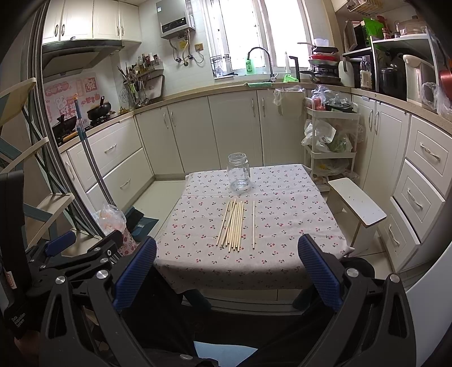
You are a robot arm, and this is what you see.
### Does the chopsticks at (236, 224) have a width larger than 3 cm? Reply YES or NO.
YES

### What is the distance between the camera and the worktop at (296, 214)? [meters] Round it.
0.49 m

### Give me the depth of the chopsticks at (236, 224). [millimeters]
504 mm

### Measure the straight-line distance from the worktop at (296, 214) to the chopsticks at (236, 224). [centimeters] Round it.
19 cm

